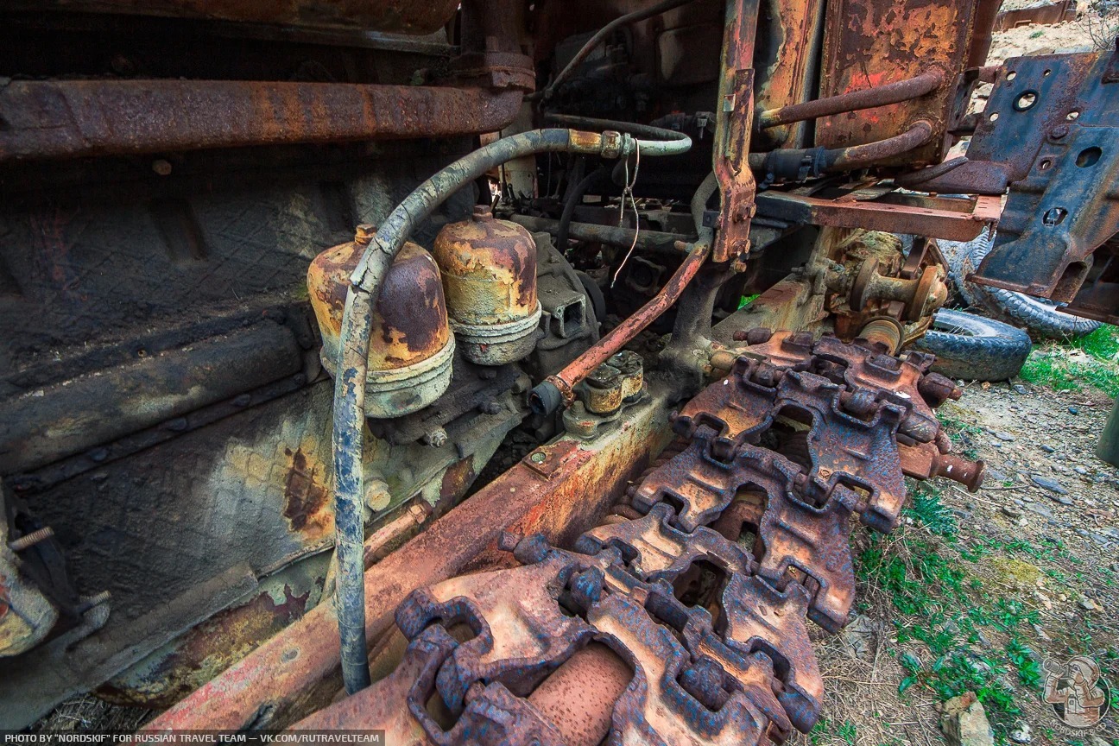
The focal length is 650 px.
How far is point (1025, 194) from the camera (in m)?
1.20
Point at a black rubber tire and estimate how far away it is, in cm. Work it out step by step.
Pixel: (1009, 300)
Endpoints: (941, 249), (1076, 338)
Size in the image = sqrt((1076 - 941)^2 + (338 - 249)^2) = 162 px
True size ≈ 68.1 cm
Distance = focal length * true size / size in the image = 650 * 68.1 / 162 = 273.2 cm
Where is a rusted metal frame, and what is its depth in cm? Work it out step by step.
Pixel: (426, 559)
Endpoints: (149, 730), (677, 394)
Size in the image = sqrt((677 - 149)^2 + (730 - 394)^2) = 626 px
True size ≈ 87.3 cm
Distance = focal length * true size / size in the image = 650 * 87.3 / 626 = 90.6 cm
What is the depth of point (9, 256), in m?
0.75
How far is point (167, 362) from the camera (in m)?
0.84
